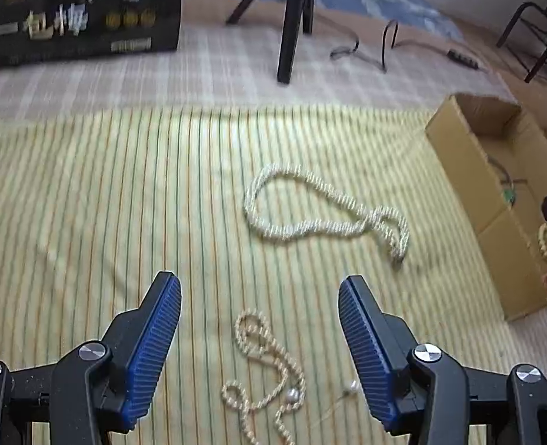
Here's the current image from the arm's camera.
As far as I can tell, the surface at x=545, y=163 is 0.379 m from the camera.
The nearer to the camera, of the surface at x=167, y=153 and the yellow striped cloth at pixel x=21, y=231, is the yellow striped cloth at pixel x=21, y=231.
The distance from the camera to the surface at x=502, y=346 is 0.279 m.
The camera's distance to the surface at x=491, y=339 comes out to 0.282 m.
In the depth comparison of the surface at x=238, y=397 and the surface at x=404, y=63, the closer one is the surface at x=238, y=397.
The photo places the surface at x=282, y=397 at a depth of 0.226 m.
